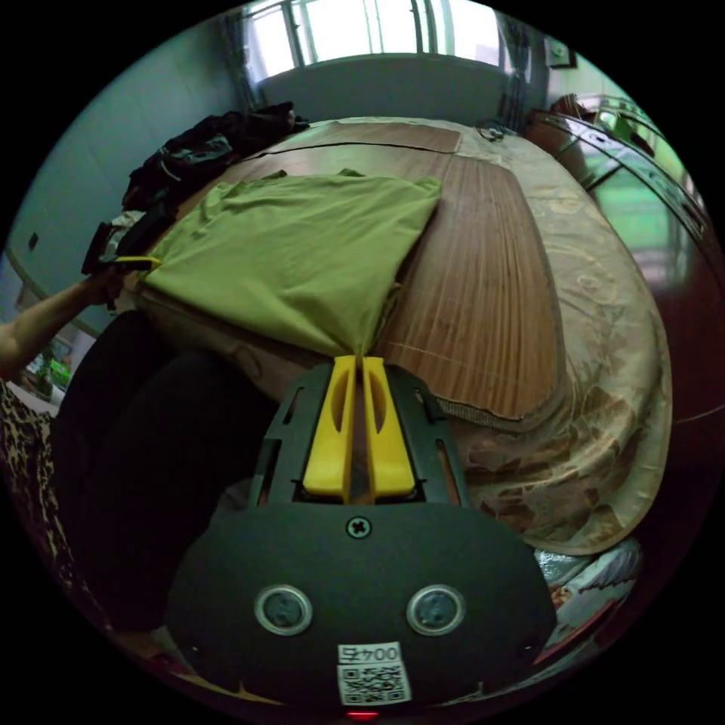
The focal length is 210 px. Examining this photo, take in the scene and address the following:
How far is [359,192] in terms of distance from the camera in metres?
0.338

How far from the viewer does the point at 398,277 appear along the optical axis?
0.248 metres

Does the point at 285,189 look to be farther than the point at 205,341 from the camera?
Yes

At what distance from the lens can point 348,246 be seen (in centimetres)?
26.6

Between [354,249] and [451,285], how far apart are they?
5.41 inches

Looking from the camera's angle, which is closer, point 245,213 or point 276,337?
point 276,337

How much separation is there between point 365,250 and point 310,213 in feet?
0.574

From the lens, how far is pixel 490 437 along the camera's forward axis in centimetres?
18.1

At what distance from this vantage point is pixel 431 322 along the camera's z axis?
218 mm

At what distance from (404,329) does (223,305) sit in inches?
9.63

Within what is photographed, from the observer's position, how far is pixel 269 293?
0.805ft

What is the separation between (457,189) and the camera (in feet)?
1.123

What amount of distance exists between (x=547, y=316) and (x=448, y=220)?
22.3 centimetres

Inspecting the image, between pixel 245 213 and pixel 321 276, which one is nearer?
pixel 321 276

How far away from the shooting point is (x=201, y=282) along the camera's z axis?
0.277m

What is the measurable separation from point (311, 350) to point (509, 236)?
37.4 centimetres

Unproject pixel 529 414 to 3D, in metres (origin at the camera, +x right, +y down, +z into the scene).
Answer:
(0.161, 0.044, 0.169)

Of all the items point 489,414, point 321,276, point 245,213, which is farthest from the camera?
point 245,213

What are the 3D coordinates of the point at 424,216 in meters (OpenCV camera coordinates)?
(0.092, -0.242, 0.275)

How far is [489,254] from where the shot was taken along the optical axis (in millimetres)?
253

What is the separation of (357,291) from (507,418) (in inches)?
7.95

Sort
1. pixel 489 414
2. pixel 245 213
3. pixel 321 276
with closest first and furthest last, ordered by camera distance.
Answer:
pixel 489 414, pixel 321 276, pixel 245 213

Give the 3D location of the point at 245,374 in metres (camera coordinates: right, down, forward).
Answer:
(-0.162, 0.006, 0.255)
